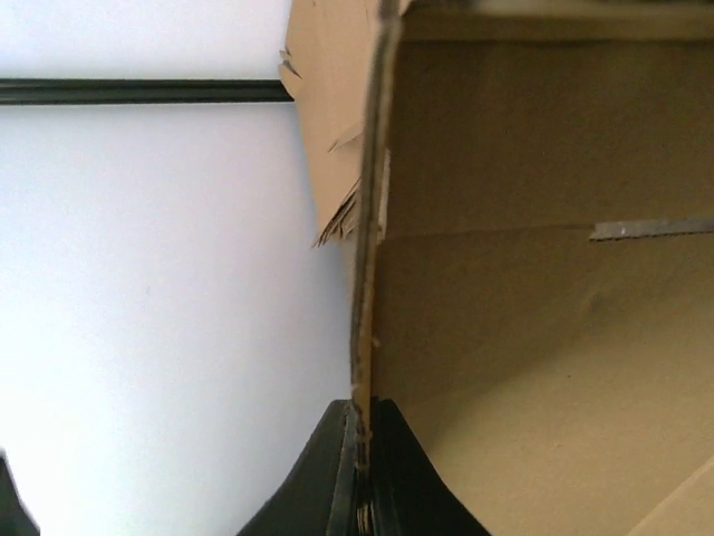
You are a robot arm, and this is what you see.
How far away does the point at (98, 229) sit from the point where this was shot? (in cm)
=> around 66.9 cm
Does the point at (261, 504) or the point at (344, 284) sit farther from the camera?
=> the point at (344, 284)
If I'm looking through this camera, how far away is the point at (212, 144)? (in cm)
=> around 76.2 cm
dist the point at (222, 137) to the point at (344, 284)? (in cm)
=> around 33.8 cm
